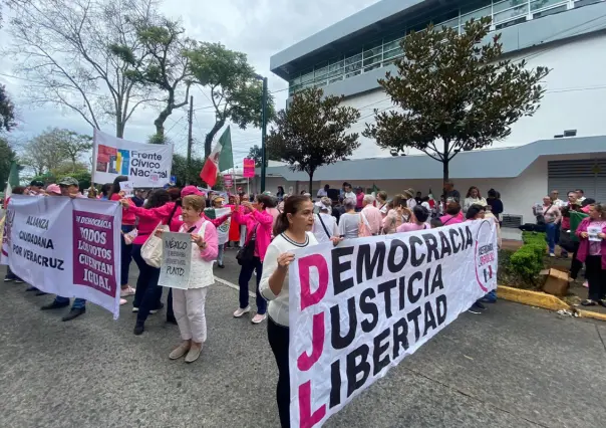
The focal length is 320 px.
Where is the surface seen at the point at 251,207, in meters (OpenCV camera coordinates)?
(-0.64, -0.08, 4.03)

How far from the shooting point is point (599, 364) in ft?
11.3

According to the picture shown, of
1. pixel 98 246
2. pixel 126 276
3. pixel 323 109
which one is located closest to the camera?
pixel 98 246

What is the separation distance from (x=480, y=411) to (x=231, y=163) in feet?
21.8

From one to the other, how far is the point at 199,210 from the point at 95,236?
1.44 metres

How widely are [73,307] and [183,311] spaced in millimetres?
2150

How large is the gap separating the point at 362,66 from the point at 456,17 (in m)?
5.91

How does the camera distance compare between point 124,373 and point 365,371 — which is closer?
point 365,371

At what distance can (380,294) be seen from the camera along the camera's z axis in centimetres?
255

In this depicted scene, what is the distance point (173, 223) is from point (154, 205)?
1.65 feet

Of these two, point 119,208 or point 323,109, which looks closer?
point 119,208

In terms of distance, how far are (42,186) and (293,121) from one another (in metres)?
9.57

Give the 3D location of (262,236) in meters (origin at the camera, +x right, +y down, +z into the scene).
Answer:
(-0.54, 0.30, 4.25)

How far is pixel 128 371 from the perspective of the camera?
3084 mm

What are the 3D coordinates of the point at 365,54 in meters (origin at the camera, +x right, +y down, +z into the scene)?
(4.06, -10.29, 20.88)

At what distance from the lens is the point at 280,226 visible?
232 centimetres

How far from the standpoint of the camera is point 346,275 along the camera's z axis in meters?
2.29

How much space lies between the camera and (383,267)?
8.57 feet

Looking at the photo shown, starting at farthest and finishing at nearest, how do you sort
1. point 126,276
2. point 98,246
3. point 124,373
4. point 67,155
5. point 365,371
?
point 67,155, point 126,276, point 98,246, point 124,373, point 365,371

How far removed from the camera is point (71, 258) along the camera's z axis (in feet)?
13.2

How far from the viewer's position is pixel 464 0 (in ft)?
52.9

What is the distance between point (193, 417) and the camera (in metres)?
2.46

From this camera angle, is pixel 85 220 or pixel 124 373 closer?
pixel 124 373
